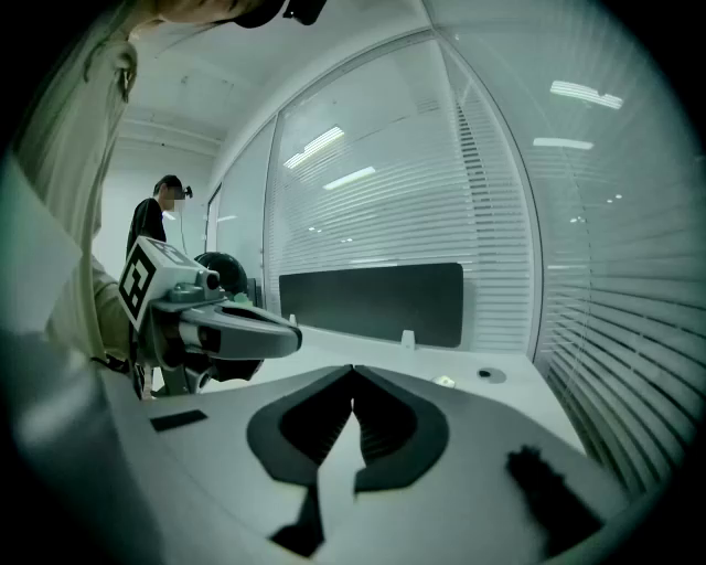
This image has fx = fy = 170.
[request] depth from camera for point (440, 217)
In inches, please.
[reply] Close to 18 inches.
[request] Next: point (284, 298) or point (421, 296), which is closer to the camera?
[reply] Point (421, 296), I think.
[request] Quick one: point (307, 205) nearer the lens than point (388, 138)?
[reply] no
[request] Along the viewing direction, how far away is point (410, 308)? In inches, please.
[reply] 18 inches from the camera.
